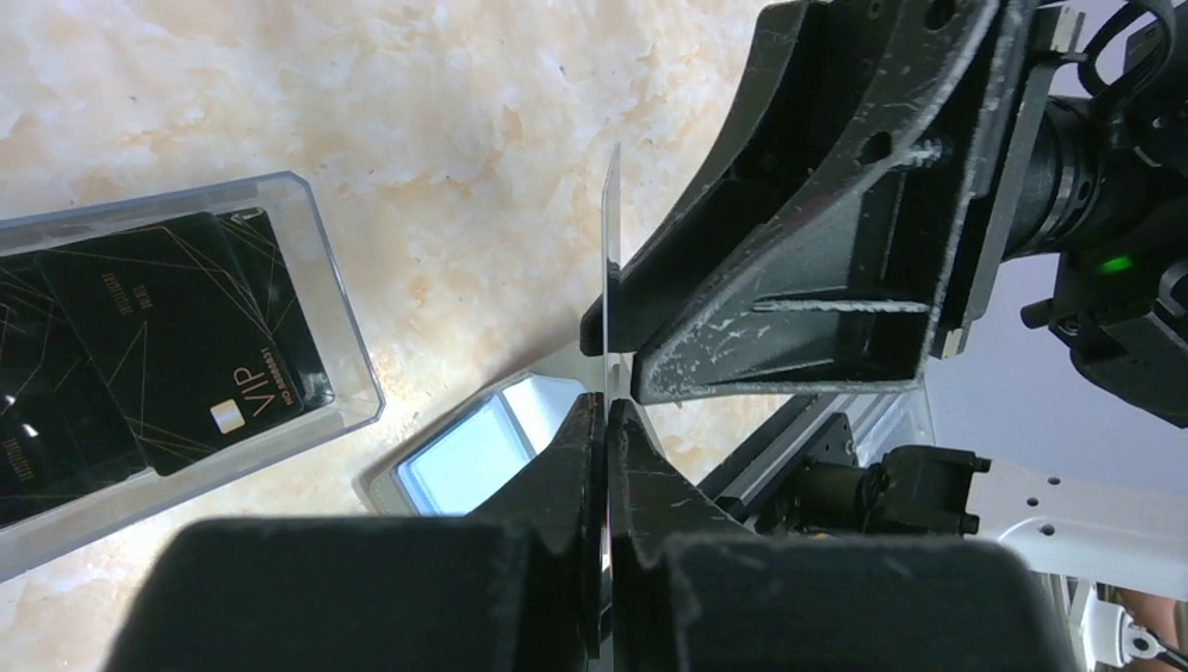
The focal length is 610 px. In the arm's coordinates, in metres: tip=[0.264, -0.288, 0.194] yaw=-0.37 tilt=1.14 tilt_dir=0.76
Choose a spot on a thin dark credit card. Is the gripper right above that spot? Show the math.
Thin dark credit card: at (146, 283)
Spot straight below the gripper: (344, 403)
Offset right in the image: about -0.079 m
Offset up in the image: about 0.043 m
Image right, in the arm's axes = (cos(yaw), sin(yaw)) = (cos(-0.37), sin(-0.37)) = (0.932, -0.362)
Image up, in the arm's axes = (-sin(yaw), cos(yaw)) = (0.362, 0.932)
Move = offset right * image right + offset up * image up = -0.079 * (0.932, -0.362) + 0.043 * (0.362, 0.932) = (-0.058, 0.069) m
Target = tip + move = (0.264, -0.288) + (-0.058, 0.069) = (0.206, -0.219) m
Distance to move = sqrt((-0.058)^2 + 0.069^2) = 0.090 m
Lined up (within 0.02 m)? 0.090 >= 0.02, so no
